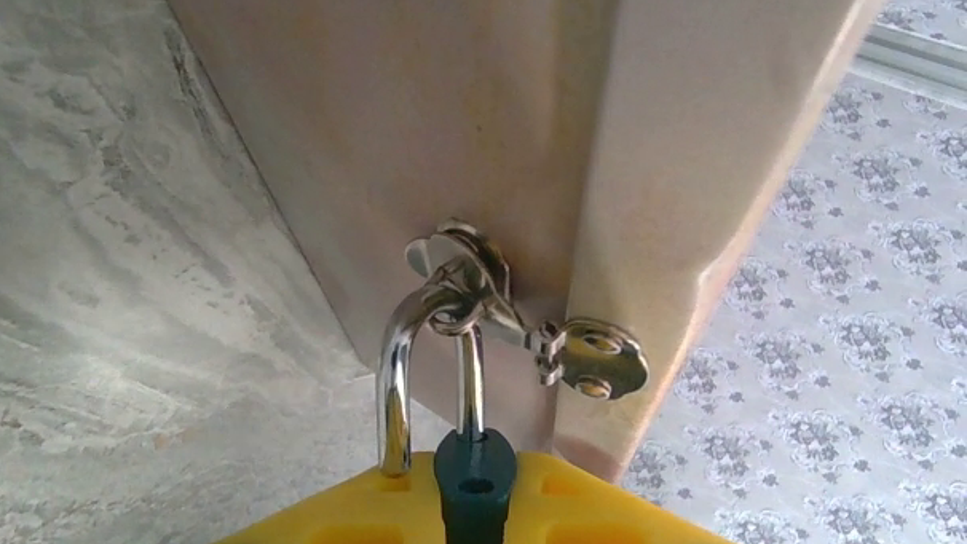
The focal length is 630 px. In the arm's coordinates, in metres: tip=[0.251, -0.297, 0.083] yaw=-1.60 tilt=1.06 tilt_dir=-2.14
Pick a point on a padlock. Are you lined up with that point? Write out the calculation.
Padlock: at (476, 538)
Where the gripper would land if it went straight down: (163, 285)
Error right in the picture ≈ -0.009 m (measured in the arm's xy plane; from this camera angle, the point appears right of the landing spot)
Error up in the picture ≈ 0.018 m (measured in the arm's xy plane; from this camera angle, the point appears below the landing spot)
Picture right, in the arm's axes = (cos(yaw), sin(yaw)) = (cos(-1.60), sin(-1.60)) = (-0.029, -1.000)
Picture up, in the arm's axes = (-sin(yaw), cos(yaw)) = (1.000, -0.029)
Move = error right × picture right + error up × picture up = -0.009 × (-0.029, -1.000) + 0.018 × (1.000, -0.029) = (0.018, 0.008) m
New position = tip + move = (0.251, -0.297) + (0.018, 0.008) = (0.269, -0.289) m
Distance to move = √(0.018² + 0.008²) = 0.01970 m
Lined up (within 0.02 m)? 0.01970 < 0.02, so yes
